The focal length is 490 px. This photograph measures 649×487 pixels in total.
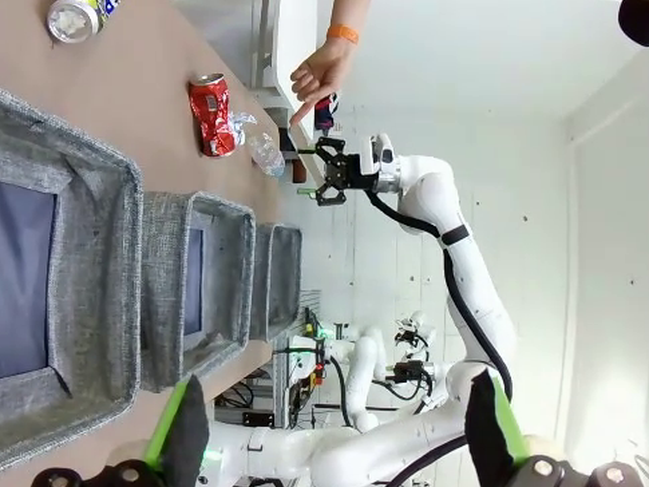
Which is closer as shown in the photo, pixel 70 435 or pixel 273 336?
pixel 70 435

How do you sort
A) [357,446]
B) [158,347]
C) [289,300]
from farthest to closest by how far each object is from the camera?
[289,300] → [357,446] → [158,347]

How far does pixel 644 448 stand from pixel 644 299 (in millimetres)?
822

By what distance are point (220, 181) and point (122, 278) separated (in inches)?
17.71

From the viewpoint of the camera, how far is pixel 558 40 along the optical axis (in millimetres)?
2257

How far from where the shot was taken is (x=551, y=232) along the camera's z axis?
3.317m

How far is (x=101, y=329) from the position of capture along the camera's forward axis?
408 mm

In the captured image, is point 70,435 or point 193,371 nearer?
point 70,435

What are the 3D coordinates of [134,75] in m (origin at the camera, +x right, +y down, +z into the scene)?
(-0.223, -0.201, 0.522)

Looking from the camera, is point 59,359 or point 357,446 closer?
point 59,359

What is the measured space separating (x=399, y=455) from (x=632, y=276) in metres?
2.232

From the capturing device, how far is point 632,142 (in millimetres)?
2355

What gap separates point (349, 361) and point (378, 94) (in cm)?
204.3

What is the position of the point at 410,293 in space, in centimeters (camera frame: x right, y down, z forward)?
(61.1, 35.5, 340.8)

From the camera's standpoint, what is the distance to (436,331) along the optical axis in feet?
11.045

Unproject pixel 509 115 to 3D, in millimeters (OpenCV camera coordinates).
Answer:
(1382, -960, 3375)

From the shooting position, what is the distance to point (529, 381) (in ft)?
10.714

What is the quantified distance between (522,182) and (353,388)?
2.196 meters

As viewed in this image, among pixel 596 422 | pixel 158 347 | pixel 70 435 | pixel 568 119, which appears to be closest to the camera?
pixel 70 435

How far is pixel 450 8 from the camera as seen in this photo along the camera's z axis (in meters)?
2.151

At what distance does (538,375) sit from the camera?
3261 mm

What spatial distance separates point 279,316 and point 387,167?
42.2 cm

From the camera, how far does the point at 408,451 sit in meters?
0.882
